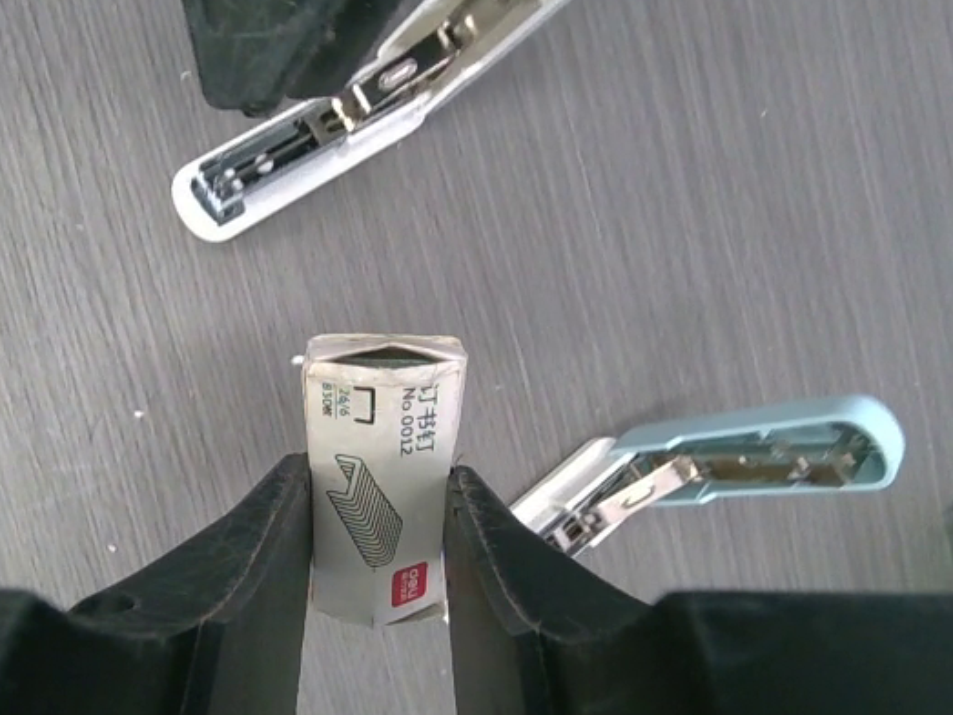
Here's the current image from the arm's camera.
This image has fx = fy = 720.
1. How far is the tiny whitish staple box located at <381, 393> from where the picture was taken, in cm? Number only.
12.5
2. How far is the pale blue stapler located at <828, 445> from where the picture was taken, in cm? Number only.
22.1
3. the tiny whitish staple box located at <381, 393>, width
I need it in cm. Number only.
2.5
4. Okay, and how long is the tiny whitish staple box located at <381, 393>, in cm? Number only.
5.7
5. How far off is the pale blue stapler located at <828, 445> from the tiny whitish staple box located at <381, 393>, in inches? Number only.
6.7
